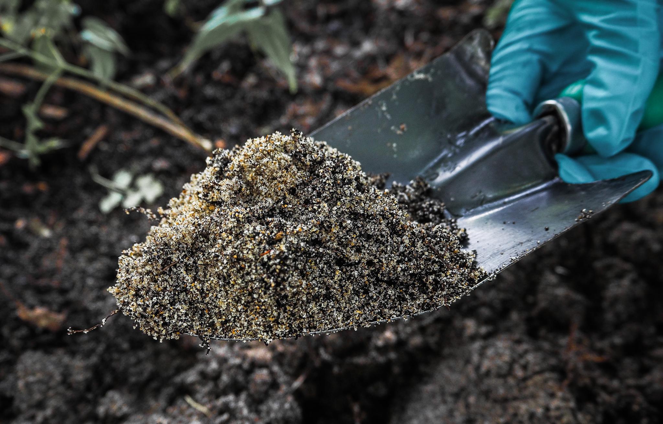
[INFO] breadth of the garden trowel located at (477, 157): 9.4 cm
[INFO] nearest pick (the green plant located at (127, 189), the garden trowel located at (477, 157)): the garden trowel
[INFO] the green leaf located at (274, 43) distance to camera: 22.0 cm
